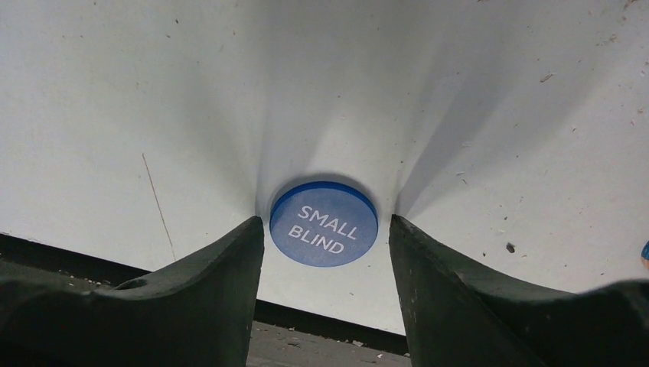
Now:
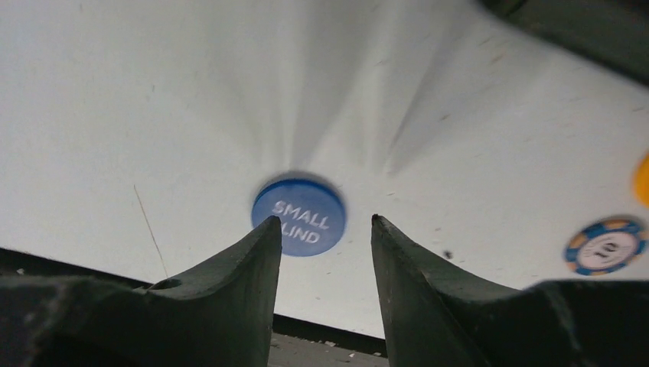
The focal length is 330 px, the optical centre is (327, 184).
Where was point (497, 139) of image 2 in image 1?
[601, 112]
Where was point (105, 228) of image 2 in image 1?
[106, 209]
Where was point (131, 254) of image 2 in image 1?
[135, 240]
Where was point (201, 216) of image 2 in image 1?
[224, 197]
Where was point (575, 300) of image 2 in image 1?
on the gripper
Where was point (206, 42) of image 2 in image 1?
out of view
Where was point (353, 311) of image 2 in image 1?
[389, 309]
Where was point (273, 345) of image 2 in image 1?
[292, 344]
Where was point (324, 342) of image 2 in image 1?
[351, 342]
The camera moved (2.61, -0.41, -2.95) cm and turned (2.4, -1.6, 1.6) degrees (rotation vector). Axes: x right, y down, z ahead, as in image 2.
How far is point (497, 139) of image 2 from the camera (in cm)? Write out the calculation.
Match in image 1: (601, 112)
Lens distortion: small
Without the rotation = (601, 112) rotated by (-2.4, 1.6, -1.6) degrees = (612, 117)
Parallax in x = 612 - 497 = 115 px
Pixels from centre = 612 - 327 = 285 px
Depth = (focal length × move right - pixels from centre × move ahead) / parallax = (330 × 2.61 - 285 × (-2.95)) / 115 = (861.3 - (-840.75)) / 115 = 1702.05 / 115 = 14.8 cm
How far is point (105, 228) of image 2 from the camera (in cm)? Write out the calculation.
Match in image 1: (106, 209)
Lens distortion: small
Without the rotation = (106, 209) rotated by (-2.4, 1.6, -1.6) degrees = (119, 228)
Parallax in x = 119 - 105 = 14 px
Pixels from centre = 119 - 327 = -208 px
Depth = (focal length × move right - pixels from centre × move ahead) / parallax = (330 × 2.61 - (-208) × (-2.95)) / 14 = (861.3 - 613.6) / 14 = 247.7 / 14 = 17.7 cm
